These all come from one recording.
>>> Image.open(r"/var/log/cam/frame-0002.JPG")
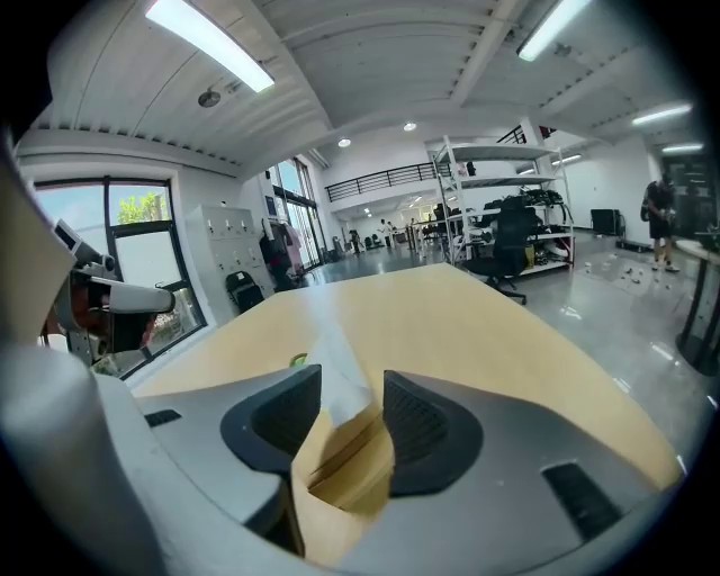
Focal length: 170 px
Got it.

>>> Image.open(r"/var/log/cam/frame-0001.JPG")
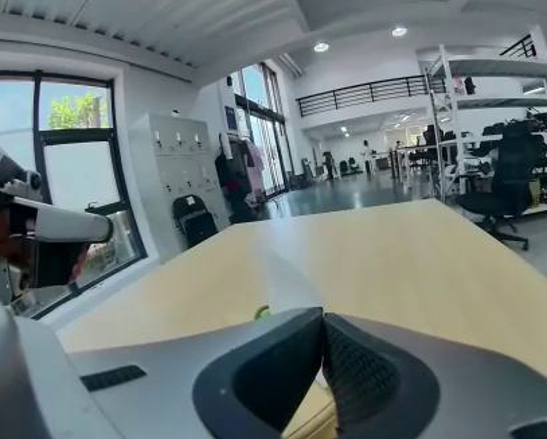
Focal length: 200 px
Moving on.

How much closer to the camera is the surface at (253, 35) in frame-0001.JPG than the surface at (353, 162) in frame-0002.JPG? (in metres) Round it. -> 2.8 metres
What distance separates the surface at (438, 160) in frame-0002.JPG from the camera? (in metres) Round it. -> roughly 1.9 metres
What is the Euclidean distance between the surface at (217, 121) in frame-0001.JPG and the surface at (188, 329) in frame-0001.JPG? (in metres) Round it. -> roughly 3.6 metres
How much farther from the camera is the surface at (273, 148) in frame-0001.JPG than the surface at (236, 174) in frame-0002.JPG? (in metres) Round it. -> 2.5 metres
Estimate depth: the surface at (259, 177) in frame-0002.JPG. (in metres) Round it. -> roughly 2.9 metres
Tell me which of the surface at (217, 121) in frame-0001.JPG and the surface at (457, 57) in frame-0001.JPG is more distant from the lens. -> the surface at (217, 121) in frame-0001.JPG
